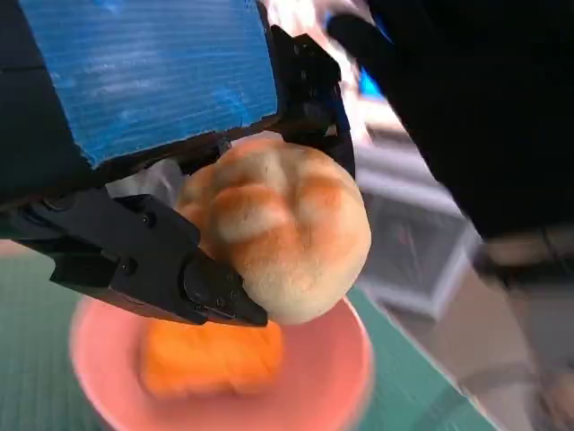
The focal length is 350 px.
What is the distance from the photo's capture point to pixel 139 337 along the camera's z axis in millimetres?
260

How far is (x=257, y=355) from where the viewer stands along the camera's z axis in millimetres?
283

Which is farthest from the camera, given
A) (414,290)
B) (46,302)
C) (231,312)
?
(414,290)

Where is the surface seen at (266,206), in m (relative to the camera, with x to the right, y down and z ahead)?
(-0.006, -0.004, 0.115)

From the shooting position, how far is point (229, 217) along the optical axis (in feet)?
0.373

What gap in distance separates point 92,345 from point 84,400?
7.7 cm

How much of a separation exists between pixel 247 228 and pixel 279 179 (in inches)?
1.08

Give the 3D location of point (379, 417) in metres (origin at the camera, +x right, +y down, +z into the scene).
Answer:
(0.081, 0.171, 0.299)

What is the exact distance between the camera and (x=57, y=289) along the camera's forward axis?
0.347 m

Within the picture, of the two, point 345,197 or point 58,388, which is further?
point 58,388

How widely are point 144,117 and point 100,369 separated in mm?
209

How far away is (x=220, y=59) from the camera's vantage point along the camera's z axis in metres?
0.069

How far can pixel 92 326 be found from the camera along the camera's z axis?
225 millimetres

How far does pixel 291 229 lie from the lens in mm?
122

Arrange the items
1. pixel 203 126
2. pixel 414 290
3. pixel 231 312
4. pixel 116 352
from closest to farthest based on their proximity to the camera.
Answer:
1. pixel 203 126
2. pixel 231 312
3. pixel 116 352
4. pixel 414 290

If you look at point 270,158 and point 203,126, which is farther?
point 270,158

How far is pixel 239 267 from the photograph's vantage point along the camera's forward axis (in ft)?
0.366

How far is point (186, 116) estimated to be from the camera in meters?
0.065

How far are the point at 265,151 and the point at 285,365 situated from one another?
212 mm

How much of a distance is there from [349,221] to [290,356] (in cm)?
20.1

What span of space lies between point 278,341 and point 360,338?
0.077 metres

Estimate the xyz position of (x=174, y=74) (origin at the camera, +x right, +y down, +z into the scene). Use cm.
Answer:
(-2.0, -2.6, 6.3)

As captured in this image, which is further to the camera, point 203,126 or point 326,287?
point 326,287
